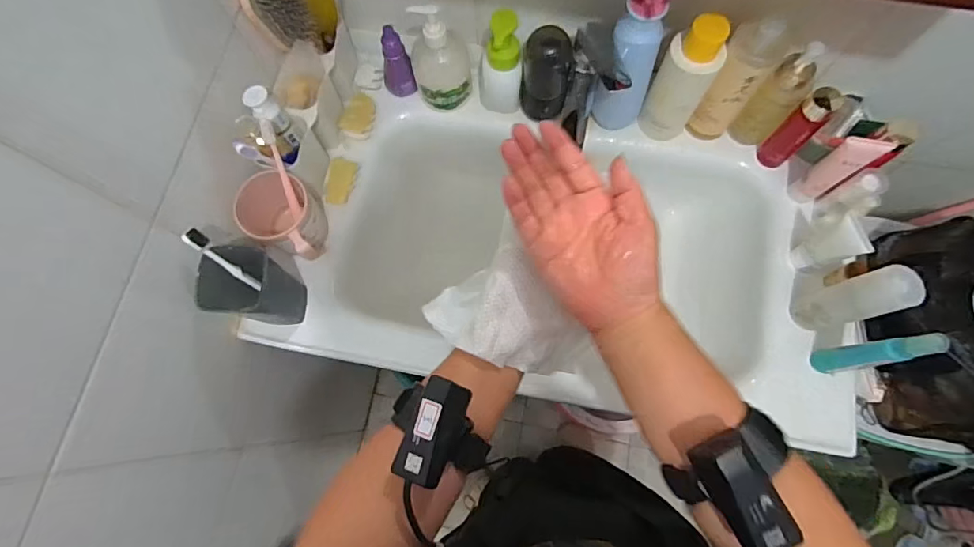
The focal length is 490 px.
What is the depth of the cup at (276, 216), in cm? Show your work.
Edge pixels: (235, 197), (328, 230)
Physical span ≈ 13.2 cm
Span in pixels = √((328 − 235)² + (230 − 197)²) = 99 px
Distance = focal length × physical span / span in pixels = 490 × 13.2 / 99 = 65.3 cm
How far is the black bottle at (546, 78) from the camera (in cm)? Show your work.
Edge pixels: (550, 24), (544, 120)
Physical span ≈ 13.1 cm
Span in pixels = √((550 − 544)² + (120 − 24)²) = 96 px
Distance = focal length × physical span / span in pixels = 490 × 13.1 / 96 = 66.9 cm
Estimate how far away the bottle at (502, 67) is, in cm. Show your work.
Edge pixels: (500, 8), (500, 112)
Physical span ≈ 14.6 cm
Span in pixels = 112 − 8 = 104 px
Distance = focal length × physical span / span in pixels = 490 × 14.6 / 104 = 68.8 cm
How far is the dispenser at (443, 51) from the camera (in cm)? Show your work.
Edge pixels: (432, 4), (448, 111)
Physical span ≈ 14.9 cm
Span in pixels = √((448 − 432)² + (111 − 4)²) = 108 px
Distance = focal length × physical span / span in pixels = 490 × 14.9 / 108 = 67.6 cm
